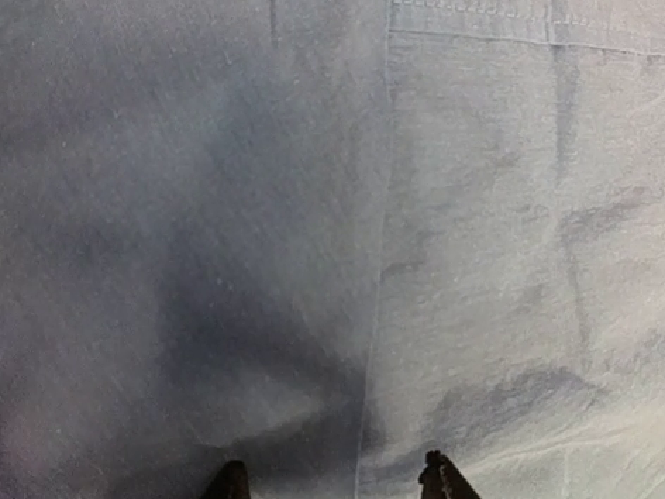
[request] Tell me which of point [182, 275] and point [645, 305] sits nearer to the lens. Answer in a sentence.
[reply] Looking at point [182, 275] and point [645, 305], what sits nearer the lens is point [182, 275].
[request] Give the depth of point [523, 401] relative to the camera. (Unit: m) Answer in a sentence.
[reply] The distance between the camera and point [523, 401] comes out to 0.131 metres.
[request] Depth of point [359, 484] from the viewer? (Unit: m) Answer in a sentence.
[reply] The estimated depth of point [359, 484] from the camera is 0.110 metres.
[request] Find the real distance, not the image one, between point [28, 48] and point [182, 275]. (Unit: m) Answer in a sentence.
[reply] Measured in 3D, the distance from point [28, 48] to point [182, 275] is 0.054 metres.
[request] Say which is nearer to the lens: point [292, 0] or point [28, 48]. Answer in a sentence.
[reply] Comparing how far point [292, 0] and point [28, 48] are from the camera, the nearer is point [28, 48].
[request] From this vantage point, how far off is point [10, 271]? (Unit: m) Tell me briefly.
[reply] Point [10, 271] appears at a camera distance of 0.076 metres.
